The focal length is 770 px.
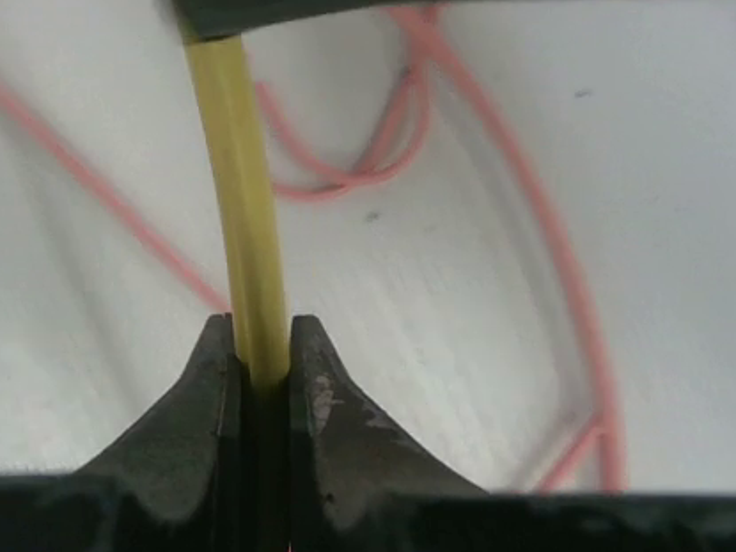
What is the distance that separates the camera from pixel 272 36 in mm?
260

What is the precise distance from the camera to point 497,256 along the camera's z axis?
10.99 inches

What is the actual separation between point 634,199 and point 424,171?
7.9 centimetres

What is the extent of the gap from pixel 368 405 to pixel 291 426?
12mm

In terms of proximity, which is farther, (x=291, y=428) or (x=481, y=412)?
(x=481, y=412)

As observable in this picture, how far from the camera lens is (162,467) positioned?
0.08 m

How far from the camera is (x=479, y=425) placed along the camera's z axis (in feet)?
0.92

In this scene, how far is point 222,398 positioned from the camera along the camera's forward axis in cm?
10.0

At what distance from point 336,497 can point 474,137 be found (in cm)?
22.2

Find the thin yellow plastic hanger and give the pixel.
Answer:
[240,164]

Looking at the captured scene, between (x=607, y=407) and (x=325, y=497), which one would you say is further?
(x=607, y=407)

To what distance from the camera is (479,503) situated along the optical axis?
3.5 centimetres

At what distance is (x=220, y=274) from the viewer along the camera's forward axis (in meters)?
0.26

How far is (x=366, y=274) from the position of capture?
26.9 cm

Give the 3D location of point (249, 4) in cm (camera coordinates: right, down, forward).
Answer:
(-1.0, -2.3, 6.2)

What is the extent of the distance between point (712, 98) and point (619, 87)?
0.120ft

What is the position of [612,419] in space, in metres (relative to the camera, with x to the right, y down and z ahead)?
(0.087, 0.051, 0.289)

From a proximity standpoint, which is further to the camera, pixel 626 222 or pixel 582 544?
pixel 626 222
